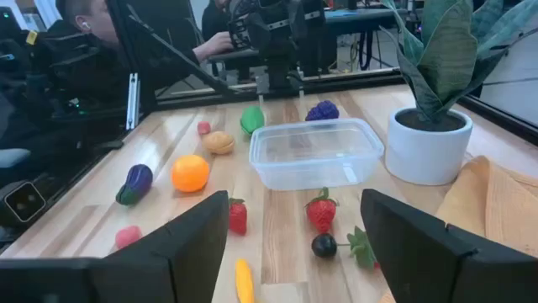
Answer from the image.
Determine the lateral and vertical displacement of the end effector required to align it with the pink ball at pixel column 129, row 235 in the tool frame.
167 mm left and 136 mm down
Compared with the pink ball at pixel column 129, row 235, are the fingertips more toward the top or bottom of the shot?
top
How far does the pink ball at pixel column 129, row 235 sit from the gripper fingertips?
265 mm
